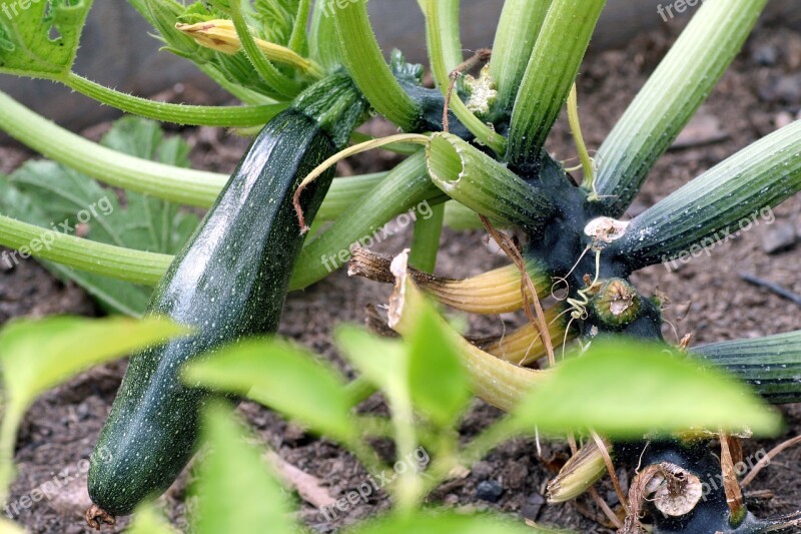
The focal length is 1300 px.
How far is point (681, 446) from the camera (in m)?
0.501
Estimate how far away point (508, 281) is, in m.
0.526
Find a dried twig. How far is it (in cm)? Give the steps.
Pixel: (525, 285)
Opposite edges: (481, 214), (555, 363)
Size in pixels = sqrt((555 - 481)^2 + (363 - 214)^2) = 166 px
Physical size: about 6.6 cm
Depth = focal length * physical size / size in pixels = 1300 * 6.6 / 166 = 51.7 cm
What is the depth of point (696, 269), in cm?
71.0
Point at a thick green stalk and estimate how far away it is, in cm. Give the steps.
Pixel: (175, 110)
Opposite edges: (61, 80), (279, 112)
Size in pixels = sqrt((279 - 61)^2 + (112 - 80)^2) = 220 px
Physical size: about 9.3 cm
Depth = focal length * physical size / size in pixels = 1300 * 9.3 / 220 = 55.0 cm
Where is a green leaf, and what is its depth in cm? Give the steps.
Pixel: (642, 394)
Opposite edges: (532, 392), (778, 414)
Size in pixels = sqrt((778 - 532)^2 + (414 - 392)^2) = 247 px
Physical size: about 5.5 cm
Depth = focal length * physical size / size in pixels = 1300 * 5.5 / 247 = 28.9 cm
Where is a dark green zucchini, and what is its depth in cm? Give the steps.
Pixel: (219, 295)
Opposite edges: (95, 523), (339, 74)
Size in pixels = sqrt((339 - 95)^2 + (523 - 74)^2) = 511 px
Physical size: about 20.4 cm
Depth = focal length * physical size / size in pixels = 1300 * 20.4 / 511 = 51.9 cm
